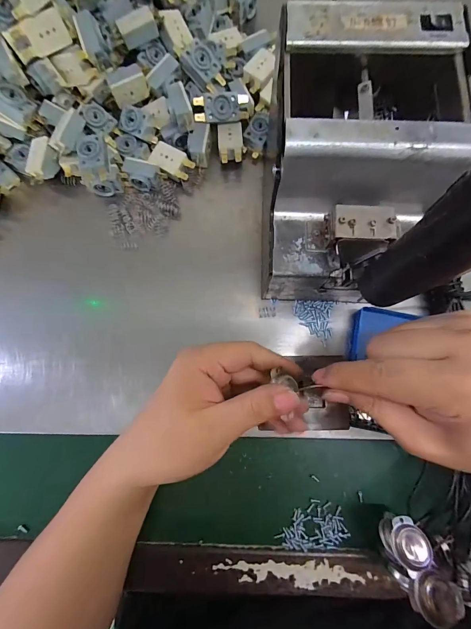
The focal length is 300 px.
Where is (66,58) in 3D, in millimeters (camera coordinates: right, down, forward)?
(-173, -262, 305)

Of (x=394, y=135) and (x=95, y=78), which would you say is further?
(x=95, y=78)

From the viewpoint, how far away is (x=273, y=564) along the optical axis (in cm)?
28.0

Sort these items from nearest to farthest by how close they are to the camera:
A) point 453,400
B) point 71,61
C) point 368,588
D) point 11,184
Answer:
point 453,400
point 368,588
point 71,61
point 11,184

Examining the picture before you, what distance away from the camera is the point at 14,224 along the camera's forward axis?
349 millimetres

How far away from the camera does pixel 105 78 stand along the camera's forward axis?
316mm

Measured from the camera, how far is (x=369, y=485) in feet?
0.95

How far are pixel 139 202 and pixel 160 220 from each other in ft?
0.12

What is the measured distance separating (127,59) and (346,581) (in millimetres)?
578

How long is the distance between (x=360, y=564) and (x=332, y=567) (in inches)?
1.05

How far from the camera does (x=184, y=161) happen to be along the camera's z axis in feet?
1.06

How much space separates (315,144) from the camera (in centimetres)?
18.2

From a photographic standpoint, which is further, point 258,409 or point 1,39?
point 1,39

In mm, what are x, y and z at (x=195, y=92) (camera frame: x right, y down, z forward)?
(-44, -249, 335)

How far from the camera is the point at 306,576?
0.28 metres

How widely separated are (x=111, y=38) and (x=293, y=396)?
413mm

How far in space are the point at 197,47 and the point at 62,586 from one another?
48.6 centimetres

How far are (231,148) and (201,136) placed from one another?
0.03 metres

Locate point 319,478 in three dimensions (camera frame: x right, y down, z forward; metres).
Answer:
(0.083, 0.162, 0.295)

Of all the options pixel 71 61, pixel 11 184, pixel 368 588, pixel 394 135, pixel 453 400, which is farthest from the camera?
pixel 11 184

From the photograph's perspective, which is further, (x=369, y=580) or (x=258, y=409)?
(x=369, y=580)

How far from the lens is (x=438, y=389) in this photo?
0.14 m

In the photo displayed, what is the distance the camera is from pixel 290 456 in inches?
11.74
